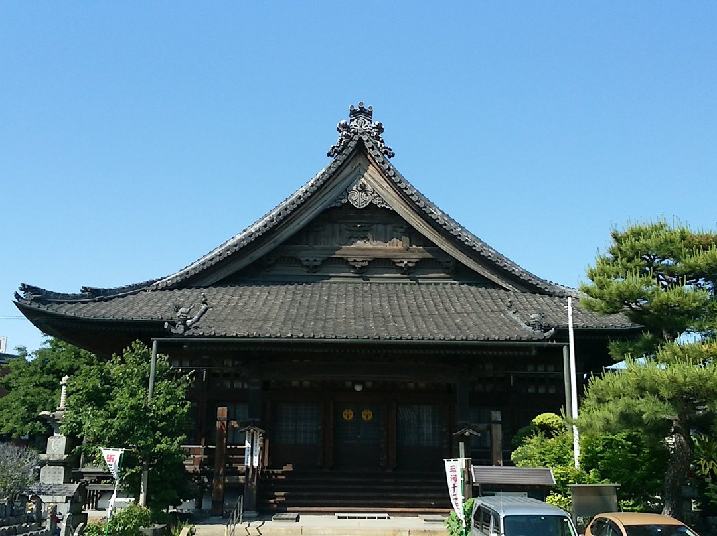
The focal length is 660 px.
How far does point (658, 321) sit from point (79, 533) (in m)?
11.9

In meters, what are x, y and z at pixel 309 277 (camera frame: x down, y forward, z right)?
(0.30, 20.33, -1.51)

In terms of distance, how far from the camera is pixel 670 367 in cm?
1120

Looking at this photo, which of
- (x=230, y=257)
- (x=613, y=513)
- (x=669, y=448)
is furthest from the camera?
(x=230, y=257)

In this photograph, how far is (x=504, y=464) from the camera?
17.1m

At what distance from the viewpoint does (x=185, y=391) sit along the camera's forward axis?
16797 millimetres

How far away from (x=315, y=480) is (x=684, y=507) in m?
8.75

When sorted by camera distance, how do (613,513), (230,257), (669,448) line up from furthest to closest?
(230,257), (669,448), (613,513)

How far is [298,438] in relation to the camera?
1833 cm

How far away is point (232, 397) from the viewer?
59.1ft

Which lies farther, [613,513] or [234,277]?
[234,277]

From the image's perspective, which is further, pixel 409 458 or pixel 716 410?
pixel 409 458

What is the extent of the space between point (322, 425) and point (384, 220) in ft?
21.7

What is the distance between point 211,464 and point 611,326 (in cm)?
1075

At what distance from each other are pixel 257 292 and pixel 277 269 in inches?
51.6

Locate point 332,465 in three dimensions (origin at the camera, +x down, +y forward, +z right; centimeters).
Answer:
(542, 1797, -72)

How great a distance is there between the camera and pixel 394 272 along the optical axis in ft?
67.3

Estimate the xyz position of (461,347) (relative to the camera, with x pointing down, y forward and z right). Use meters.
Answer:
(1.92, 15.85, 2.48)

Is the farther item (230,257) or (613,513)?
(230,257)

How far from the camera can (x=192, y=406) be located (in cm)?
1788

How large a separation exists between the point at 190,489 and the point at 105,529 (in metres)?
2.97

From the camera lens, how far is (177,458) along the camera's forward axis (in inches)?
555

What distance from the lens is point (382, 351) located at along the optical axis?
16281mm
